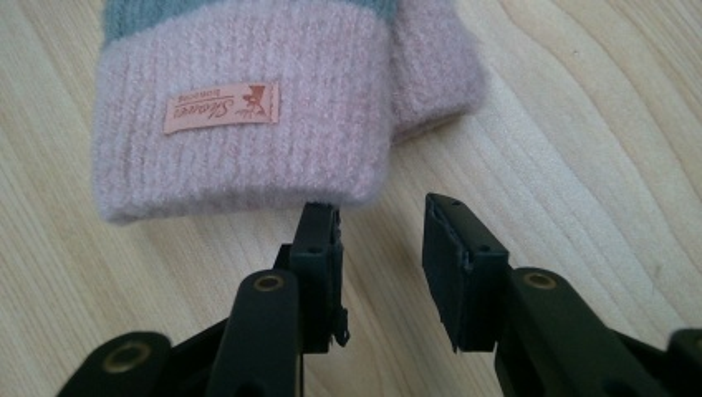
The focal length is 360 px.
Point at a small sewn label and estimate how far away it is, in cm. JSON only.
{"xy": [235, 103], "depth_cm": 8.5}
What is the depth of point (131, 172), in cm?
8.8
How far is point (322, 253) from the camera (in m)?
0.070
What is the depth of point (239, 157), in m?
0.084
